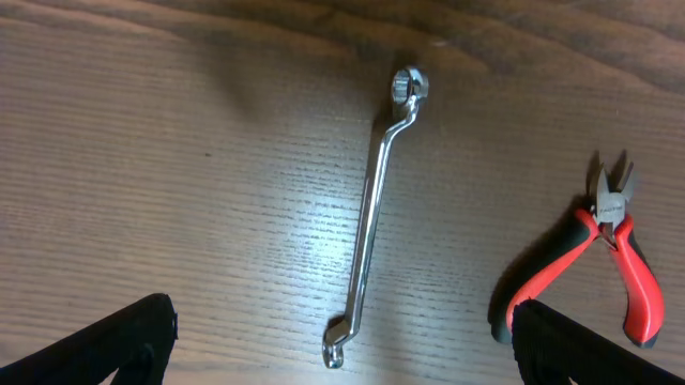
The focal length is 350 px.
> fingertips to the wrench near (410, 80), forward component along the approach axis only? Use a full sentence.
The remaining forward travel before the fingers are even with the wrench near (410, 80) is 8.3 cm.
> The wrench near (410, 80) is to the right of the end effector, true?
yes
